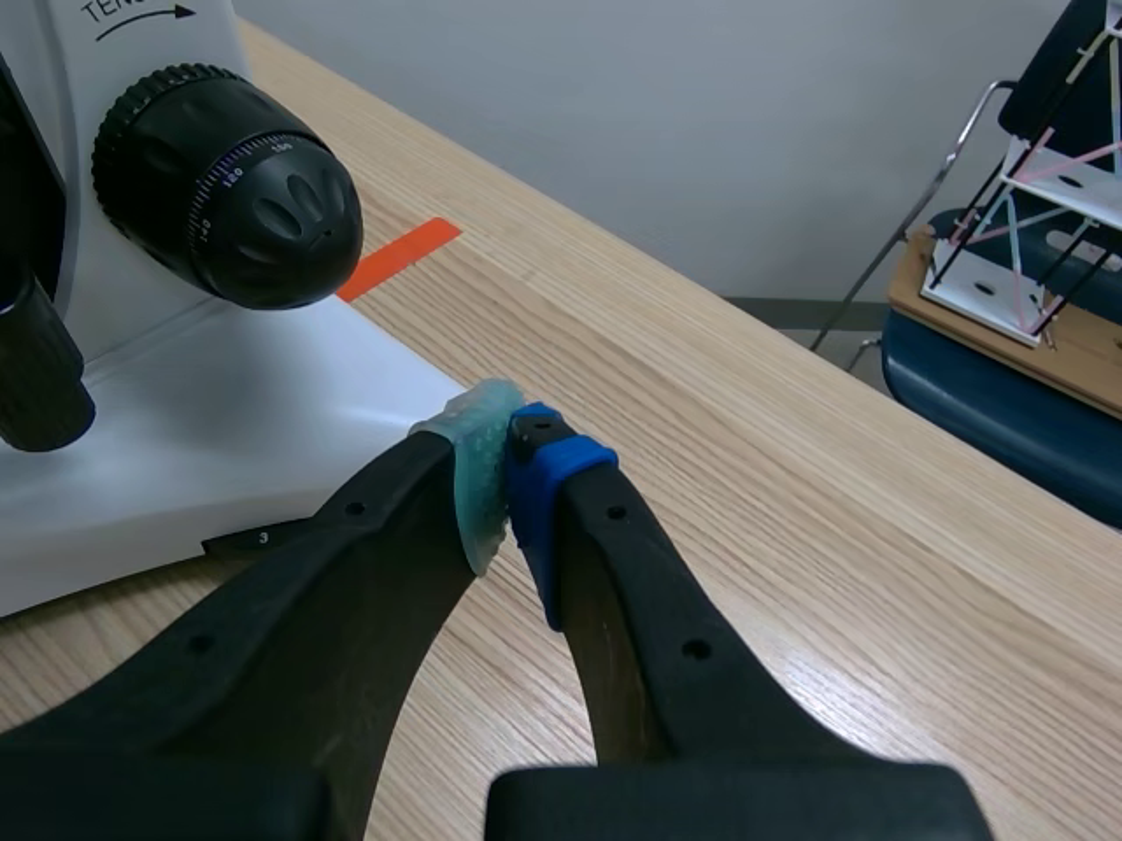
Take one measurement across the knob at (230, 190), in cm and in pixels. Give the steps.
Physical size ≈ 5.1 cm
Edge pixels: (171, 270), (289, 113)
Size in the image = √((289 − 171)² + (270 − 113)²) = 196 px
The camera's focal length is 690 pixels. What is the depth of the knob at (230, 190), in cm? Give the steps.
Distance from the camera = focal length × physical size ÷ size in the image = 690 × 5.1 ÷ 196 = 18.0 cm
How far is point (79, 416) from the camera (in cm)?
17.4
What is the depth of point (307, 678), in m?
0.072
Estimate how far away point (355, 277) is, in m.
0.350
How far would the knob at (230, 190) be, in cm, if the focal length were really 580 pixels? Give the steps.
Distance from the camera = focal length × physical size ÷ size in the image = 580 × 5.1 ÷ 196 = 15.1 cm
